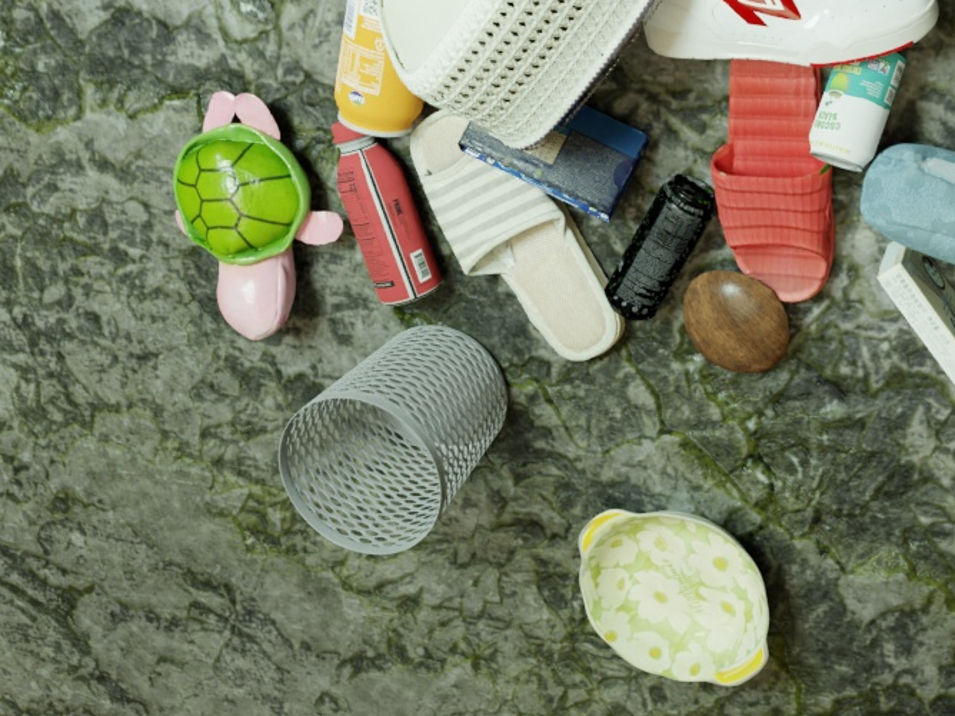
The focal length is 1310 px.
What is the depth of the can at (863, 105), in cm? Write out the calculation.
Opposite edges: (890, 53), (851, 171)
Real size across the view: about 10.0 cm
Size in the image = sqrt((890 - 851)^2 + (171 - 53)^2) = 124 px
Depth = focal length * real size / size in the image = 1310 * 10.0 / 124 = 105.6 cm
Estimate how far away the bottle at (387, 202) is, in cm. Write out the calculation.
Opposite edges: (340, 122), (407, 302)
Real size across the view: about 18.0 cm
Size in the image = sqrt((407 - 340)^2 + (302 - 122)^2) = 192 px
Depth = focal length * real size / size in the image = 1310 * 18.0 / 192 = 122.8 cm
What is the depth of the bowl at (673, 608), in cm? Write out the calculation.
Opposite edges: (582, 597), (767, 597)
Real size across the view: about 18.2 cm
Size in the image = 767 - 582 = 185 px
Depth = focal length * real size / size in the image = 1310 * 18.2 / 185 = 128.9 cm
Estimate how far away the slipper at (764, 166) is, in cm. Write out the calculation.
Opposite edges: (769, 61), (779, 299)
Real size across the view: about 20.3 cm
Size in the image = sqrt((779 - 769)^2 + (299 - 61)^2) = 238 px
Depth = focal length * real size / size in the image = 1310 * 20.3 / 238 = 111.7 cm
